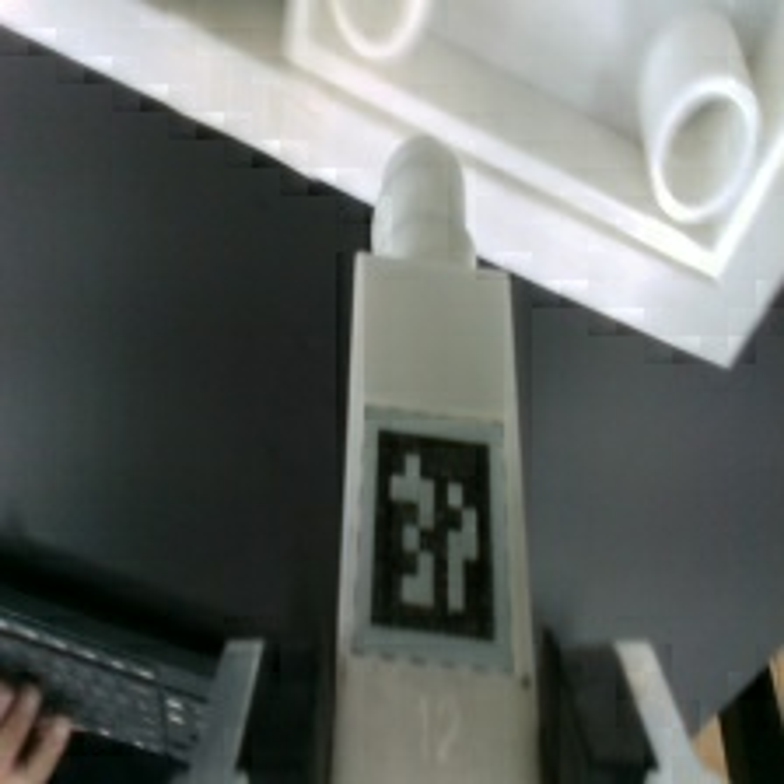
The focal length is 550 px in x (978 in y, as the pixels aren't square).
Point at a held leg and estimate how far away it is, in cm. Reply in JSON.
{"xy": [432, 421], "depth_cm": 8.2}
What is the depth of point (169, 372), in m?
0.306
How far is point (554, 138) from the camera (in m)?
0.202
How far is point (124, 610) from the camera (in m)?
0.434
